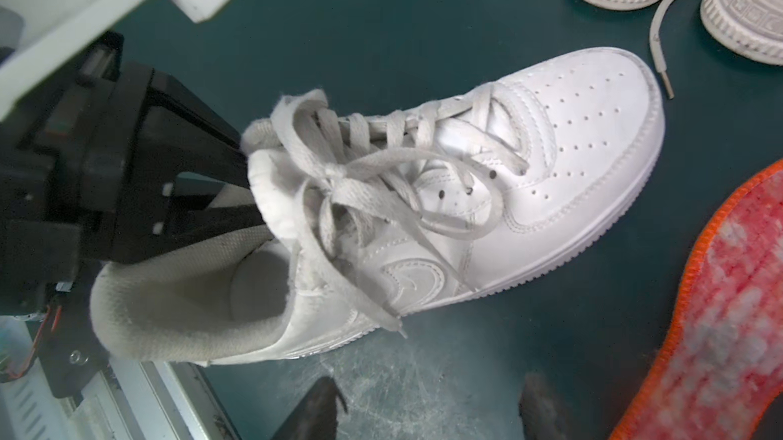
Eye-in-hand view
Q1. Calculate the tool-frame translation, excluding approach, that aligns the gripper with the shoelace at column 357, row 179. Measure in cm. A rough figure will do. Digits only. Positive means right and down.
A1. -3, -4

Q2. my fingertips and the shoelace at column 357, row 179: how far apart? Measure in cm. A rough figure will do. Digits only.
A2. 7

